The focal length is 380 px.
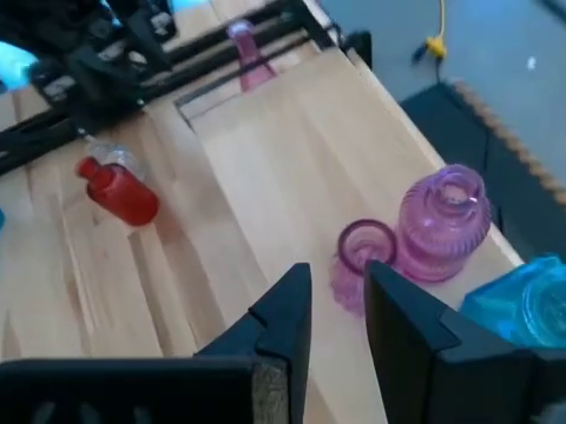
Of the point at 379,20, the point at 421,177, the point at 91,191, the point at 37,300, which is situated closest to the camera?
the point at 421,177

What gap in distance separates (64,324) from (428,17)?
184.5 centimetres

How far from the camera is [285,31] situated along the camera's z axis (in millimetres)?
660

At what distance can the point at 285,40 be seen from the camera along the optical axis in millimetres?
657

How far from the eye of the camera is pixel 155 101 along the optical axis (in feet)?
2.189

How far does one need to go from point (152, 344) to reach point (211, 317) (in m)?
0.083

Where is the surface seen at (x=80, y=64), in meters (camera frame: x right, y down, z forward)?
(-0.215, -0.157, 0.415)

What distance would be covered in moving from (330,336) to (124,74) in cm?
37.1

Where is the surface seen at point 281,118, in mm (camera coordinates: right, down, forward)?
(-1, -103, 421)

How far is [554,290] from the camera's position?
207mm

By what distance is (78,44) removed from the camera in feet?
1.422

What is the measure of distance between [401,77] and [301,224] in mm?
1448

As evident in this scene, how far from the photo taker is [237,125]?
0.429 m

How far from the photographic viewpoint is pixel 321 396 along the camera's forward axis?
308 millimetres

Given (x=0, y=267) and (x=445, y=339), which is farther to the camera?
(x=0, y=267)

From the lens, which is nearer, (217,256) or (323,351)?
(323,351)

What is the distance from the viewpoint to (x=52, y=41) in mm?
449
